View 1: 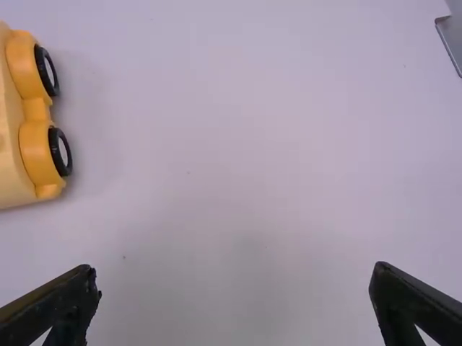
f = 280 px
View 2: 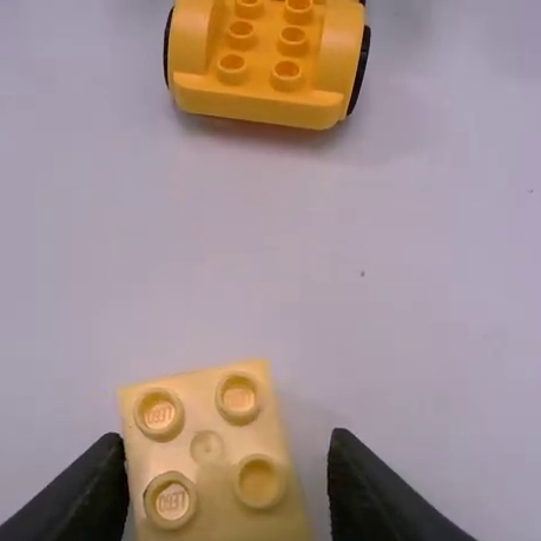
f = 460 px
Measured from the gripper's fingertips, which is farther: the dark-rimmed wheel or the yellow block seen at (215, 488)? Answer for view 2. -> dark-rimmed wheel
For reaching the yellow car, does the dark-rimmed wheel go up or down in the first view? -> down
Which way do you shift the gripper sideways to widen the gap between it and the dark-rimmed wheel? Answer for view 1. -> right
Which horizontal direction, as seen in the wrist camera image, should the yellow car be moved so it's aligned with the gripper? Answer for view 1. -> right
